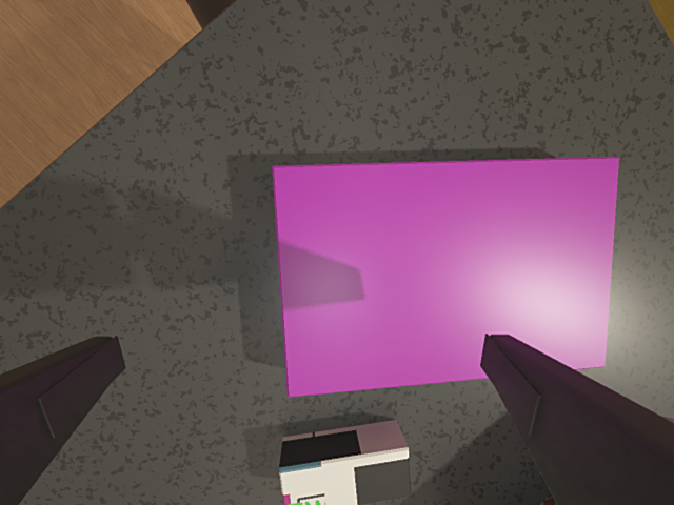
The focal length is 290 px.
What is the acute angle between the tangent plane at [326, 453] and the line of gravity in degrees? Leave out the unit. 0
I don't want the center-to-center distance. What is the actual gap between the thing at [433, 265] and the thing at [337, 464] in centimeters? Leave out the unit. 3.0
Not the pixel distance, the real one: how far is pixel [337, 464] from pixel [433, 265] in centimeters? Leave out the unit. 9.4
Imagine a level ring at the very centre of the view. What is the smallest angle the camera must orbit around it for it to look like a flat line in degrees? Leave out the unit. 82
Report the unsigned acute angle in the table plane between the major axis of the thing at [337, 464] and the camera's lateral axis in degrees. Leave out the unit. 5
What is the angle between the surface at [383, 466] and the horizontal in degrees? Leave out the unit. 0
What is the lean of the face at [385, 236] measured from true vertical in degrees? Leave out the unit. 90
